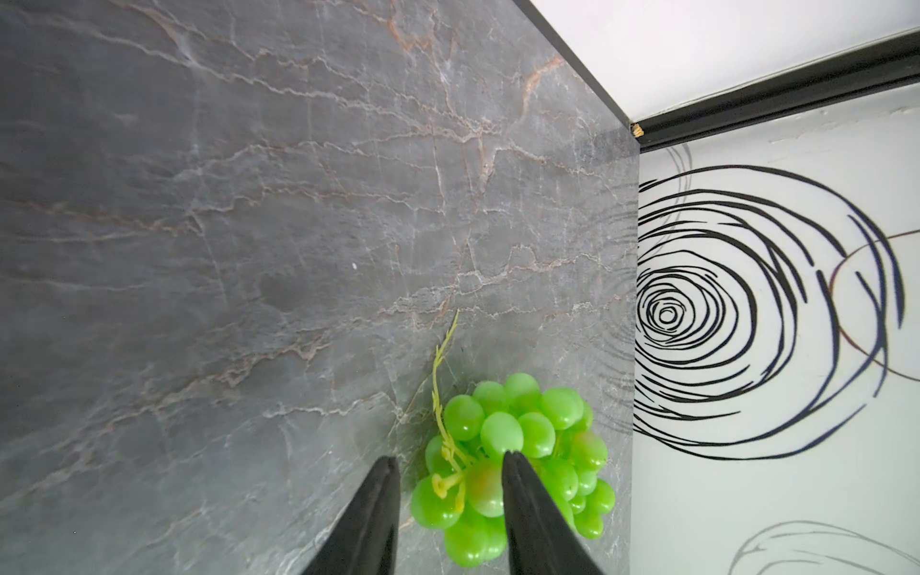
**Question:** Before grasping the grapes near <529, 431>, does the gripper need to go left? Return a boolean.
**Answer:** false

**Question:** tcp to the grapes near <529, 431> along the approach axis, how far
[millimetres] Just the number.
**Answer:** 38

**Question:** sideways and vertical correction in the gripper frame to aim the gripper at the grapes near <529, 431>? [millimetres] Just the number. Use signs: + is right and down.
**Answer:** (36, 30)

